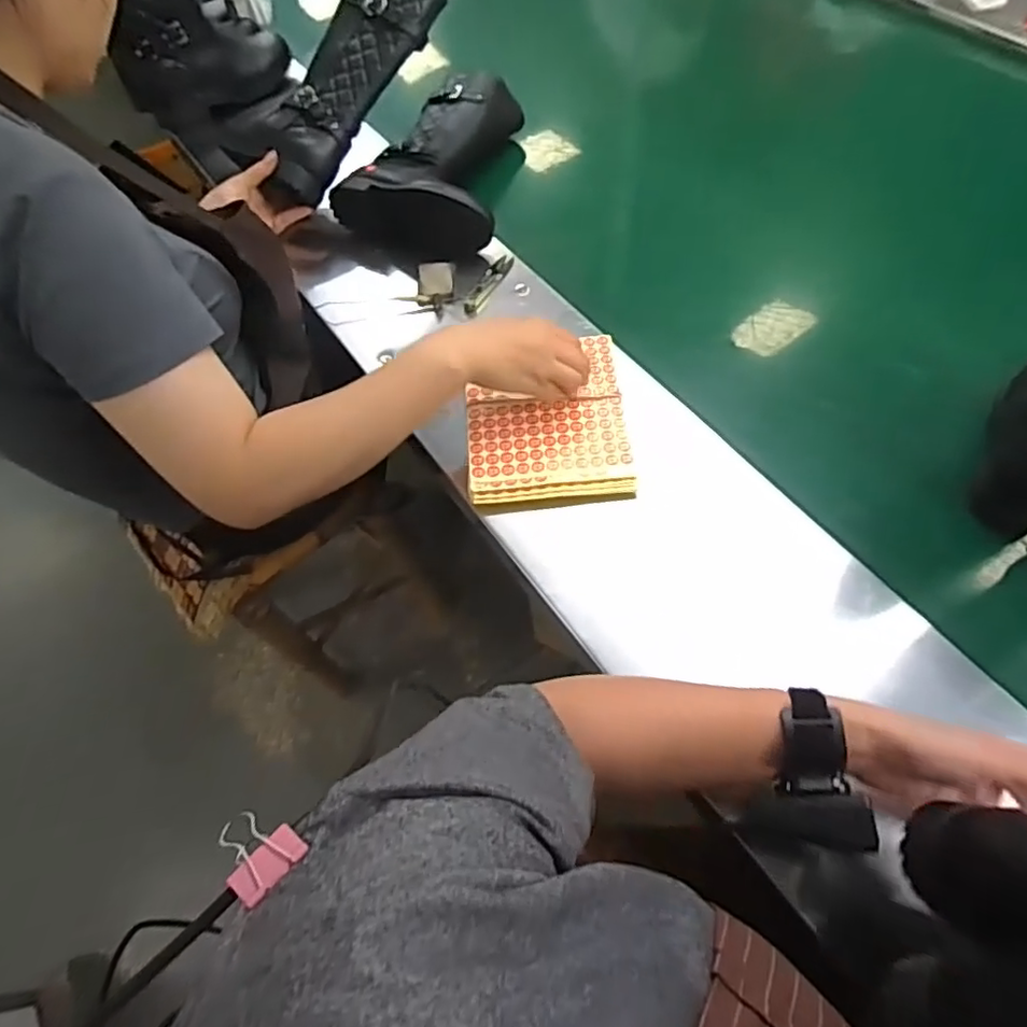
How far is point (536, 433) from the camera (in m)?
0.645
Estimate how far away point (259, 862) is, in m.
0.232
